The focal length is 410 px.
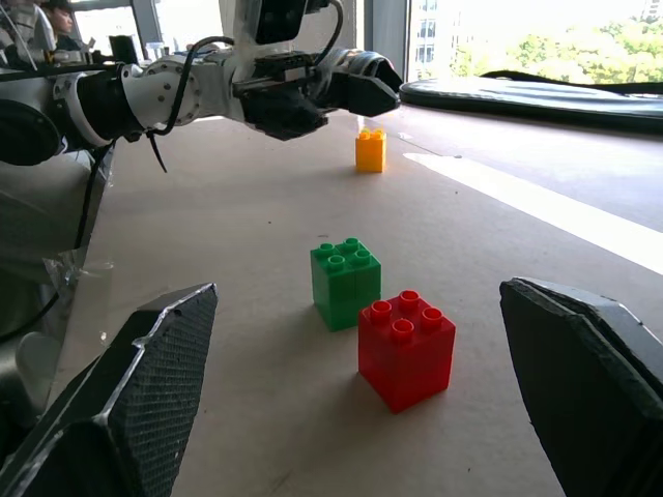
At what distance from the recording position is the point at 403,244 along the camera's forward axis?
11.85 inches

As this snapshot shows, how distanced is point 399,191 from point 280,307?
0.647 ft

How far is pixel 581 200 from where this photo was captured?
1.136 feet

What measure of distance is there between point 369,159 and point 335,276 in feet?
0.846

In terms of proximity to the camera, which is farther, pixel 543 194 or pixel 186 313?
pixel 543 194

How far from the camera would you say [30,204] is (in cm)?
55.1

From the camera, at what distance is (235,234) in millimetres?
332

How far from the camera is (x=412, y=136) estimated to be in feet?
1.863

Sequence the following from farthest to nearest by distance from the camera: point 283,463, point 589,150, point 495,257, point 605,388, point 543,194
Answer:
point 589,150, point 543,194, point 495,257, point 283,463, point 605,388

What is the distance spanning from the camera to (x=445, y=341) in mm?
169

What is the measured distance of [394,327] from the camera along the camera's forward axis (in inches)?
6.51

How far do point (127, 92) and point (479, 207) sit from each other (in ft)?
1.047

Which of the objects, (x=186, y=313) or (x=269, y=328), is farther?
(x=269, y=328)

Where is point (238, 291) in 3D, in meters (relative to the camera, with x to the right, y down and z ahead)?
(-0.056, 0.028, 0.264)

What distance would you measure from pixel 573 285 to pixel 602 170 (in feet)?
0.748

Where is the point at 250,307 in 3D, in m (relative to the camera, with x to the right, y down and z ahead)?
(-0.046, 0.036, 0.249)

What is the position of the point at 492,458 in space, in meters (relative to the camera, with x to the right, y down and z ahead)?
(0.063, 0.079, 0.153)

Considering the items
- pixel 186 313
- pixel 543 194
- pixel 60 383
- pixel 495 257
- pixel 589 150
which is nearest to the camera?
pixel 186 313

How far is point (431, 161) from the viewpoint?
46.7cm

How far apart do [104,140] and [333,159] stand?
0.243 m

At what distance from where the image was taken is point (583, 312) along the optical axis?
0.238 feet

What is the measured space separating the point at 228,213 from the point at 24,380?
22.6 centimetres

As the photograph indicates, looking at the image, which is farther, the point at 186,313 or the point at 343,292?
the point at 343,292
